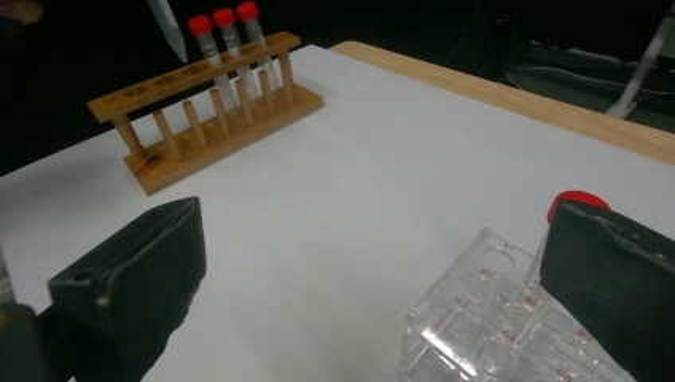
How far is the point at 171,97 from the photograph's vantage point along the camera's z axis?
53.2 cm

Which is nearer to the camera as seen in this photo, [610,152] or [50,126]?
[610,152]

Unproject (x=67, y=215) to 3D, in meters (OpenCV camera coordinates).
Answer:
(-0.270, 0.025, 0.344)

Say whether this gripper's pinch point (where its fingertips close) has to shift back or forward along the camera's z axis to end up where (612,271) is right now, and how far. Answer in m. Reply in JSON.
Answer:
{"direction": "back", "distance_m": 0.045}

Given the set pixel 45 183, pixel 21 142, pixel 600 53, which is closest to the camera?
pixel 45 183

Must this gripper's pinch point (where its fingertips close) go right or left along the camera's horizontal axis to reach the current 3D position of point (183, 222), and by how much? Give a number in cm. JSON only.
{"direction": "left", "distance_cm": 4.1}

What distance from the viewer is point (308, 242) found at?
297 millimetres

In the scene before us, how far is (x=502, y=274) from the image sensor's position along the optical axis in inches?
7.21

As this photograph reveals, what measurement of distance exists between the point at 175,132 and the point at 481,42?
4.662 ft

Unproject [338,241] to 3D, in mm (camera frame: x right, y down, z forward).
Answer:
(1, 43, 297)

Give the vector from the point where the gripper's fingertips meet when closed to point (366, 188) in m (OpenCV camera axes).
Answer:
(0.021, -0.008, 0.229)

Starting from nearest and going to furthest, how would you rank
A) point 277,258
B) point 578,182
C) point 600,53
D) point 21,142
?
point 277,258
point 578,182
point 21,142
point 600,53

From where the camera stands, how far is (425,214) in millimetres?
311

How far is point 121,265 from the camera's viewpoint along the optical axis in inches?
2.25

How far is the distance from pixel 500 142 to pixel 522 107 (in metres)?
0.124

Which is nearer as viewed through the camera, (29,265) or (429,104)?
(29,265)

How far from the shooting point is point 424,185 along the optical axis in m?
0.339

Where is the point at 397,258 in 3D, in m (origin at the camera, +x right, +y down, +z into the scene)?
(0.049, 0.055, 0.279)

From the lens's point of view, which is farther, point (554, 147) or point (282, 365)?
point (554, 147)

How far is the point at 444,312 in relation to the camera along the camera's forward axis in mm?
170

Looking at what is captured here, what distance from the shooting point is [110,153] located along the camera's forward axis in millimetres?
419

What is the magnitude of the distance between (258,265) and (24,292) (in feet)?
0.626

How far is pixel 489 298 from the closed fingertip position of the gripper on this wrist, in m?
0.104

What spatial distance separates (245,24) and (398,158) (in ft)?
0.737

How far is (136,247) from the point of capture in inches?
2.44

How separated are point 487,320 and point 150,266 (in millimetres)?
156

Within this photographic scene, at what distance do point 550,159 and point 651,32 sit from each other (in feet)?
6.226
